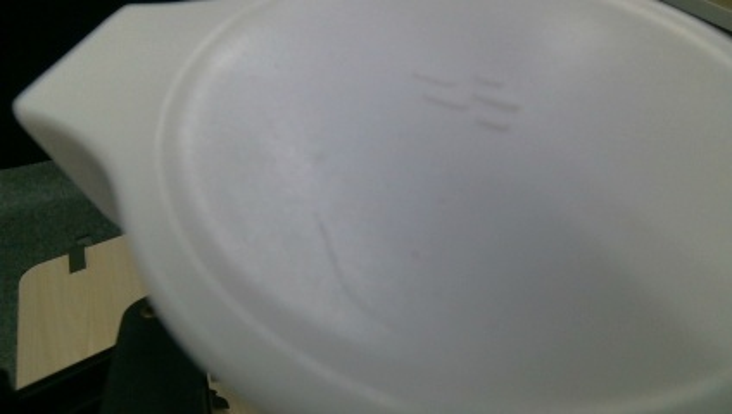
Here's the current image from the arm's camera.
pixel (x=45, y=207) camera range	131 centimeters
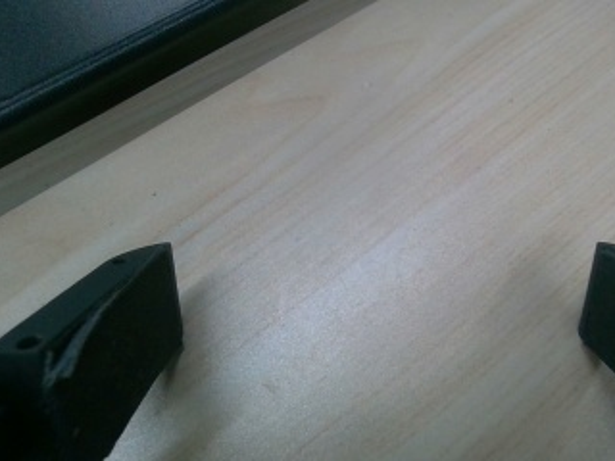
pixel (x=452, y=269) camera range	11 centimeters
